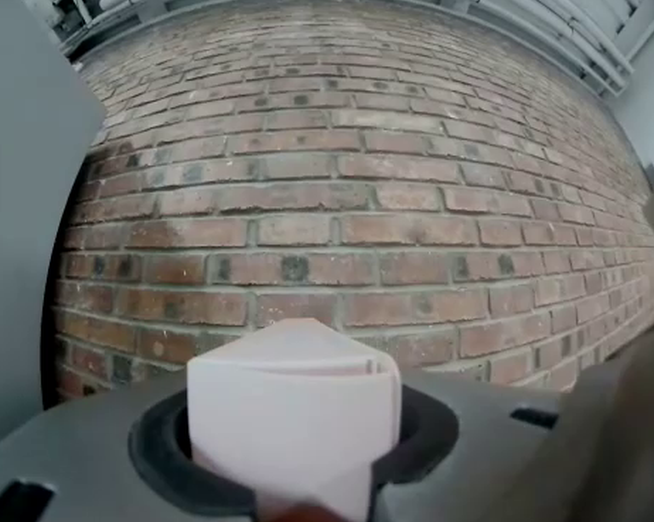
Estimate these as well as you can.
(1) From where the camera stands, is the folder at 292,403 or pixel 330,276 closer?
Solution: The folder at 292,403.
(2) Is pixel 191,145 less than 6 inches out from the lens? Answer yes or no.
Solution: No.
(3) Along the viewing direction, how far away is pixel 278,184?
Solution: ~12.6 inches.
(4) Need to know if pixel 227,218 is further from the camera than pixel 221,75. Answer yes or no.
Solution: No.
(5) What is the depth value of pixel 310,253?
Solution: ~11.8 inches.
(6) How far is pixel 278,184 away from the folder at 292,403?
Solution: ~12.3 inches.
